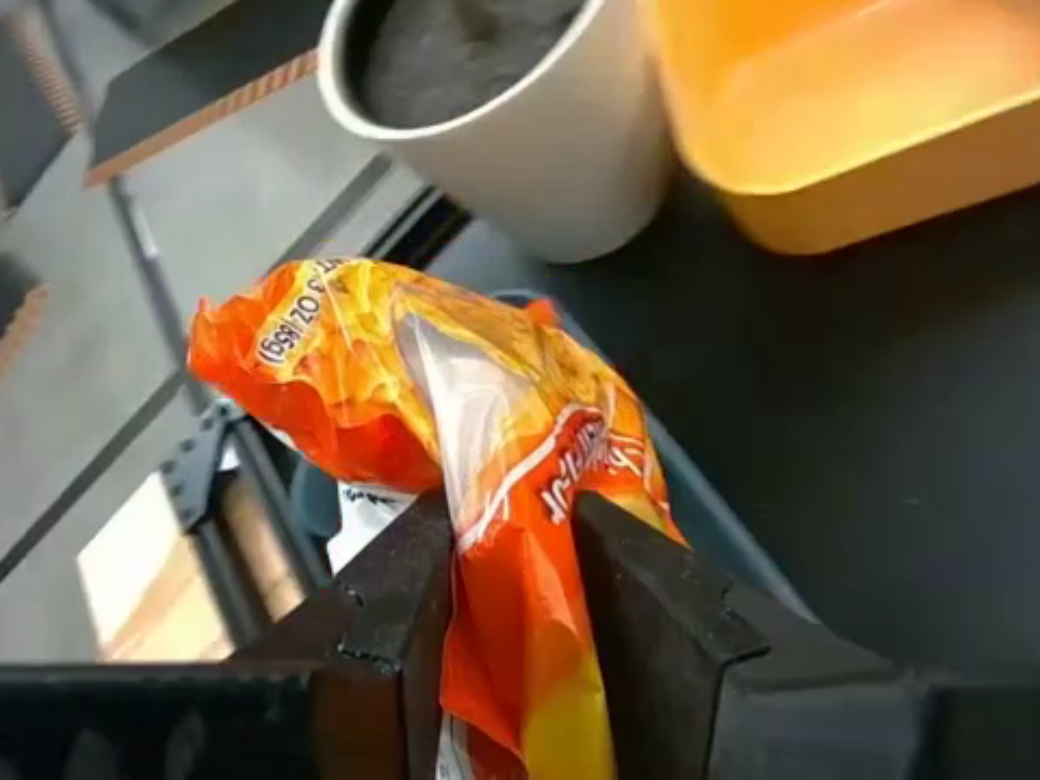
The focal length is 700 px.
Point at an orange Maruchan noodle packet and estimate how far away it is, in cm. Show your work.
Pixel: (430, 388)
Opposite edges: (337, 261), (601, 684)
Span in the image = √((601 - 337)² + (684 - 261)²) = 499 px
Physical span ≈ 7.6 cm
Distance = focal length · physical span / span in the image = 700 · 7.6 / 499 = 10.7 cm
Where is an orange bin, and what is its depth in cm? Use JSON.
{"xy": [878, 111], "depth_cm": 30.2}
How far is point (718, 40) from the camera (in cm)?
33.6
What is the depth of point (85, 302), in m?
2.24
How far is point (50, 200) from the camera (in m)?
2.58
